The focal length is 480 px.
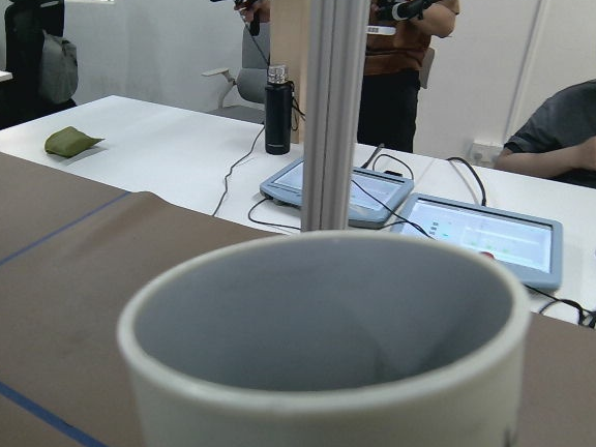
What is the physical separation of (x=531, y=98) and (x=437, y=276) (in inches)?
95.65

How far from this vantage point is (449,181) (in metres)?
1.169

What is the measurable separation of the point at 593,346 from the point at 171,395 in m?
0.614

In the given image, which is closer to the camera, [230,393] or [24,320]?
[230,393]

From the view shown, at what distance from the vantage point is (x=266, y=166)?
123.2cm

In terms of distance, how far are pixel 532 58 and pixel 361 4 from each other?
6.464 feet

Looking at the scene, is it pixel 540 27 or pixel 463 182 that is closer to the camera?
pixel 463 182

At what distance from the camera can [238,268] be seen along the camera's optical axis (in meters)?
0.134

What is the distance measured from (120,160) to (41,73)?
59.42 inches

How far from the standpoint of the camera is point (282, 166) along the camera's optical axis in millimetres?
1235

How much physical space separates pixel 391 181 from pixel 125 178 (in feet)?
2.084

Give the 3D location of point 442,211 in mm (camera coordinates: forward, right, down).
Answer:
(973, 292, -24)

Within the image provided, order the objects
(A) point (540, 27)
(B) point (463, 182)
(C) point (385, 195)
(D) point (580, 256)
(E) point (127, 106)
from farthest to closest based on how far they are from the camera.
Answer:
(A) point (540, 27), (E) point (127, 106), (B) point (463, 182), (C) point (385, 195), (D) point (580, 256)

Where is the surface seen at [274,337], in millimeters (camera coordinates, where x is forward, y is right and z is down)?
(143, -7, 34)

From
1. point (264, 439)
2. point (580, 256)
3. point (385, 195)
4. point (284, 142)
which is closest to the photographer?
point (264, 439)

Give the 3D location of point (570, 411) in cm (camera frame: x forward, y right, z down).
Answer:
(48.0, 27.4, 18.9)

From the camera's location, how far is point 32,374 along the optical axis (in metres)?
0.509

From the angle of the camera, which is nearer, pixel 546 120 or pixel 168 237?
pixel 168 237

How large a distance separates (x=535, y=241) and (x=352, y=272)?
0.857 metres

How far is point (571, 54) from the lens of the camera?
208.9 centimetres

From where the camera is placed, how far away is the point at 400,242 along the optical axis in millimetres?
131

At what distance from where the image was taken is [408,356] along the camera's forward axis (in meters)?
0.136

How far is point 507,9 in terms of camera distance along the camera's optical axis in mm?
2107
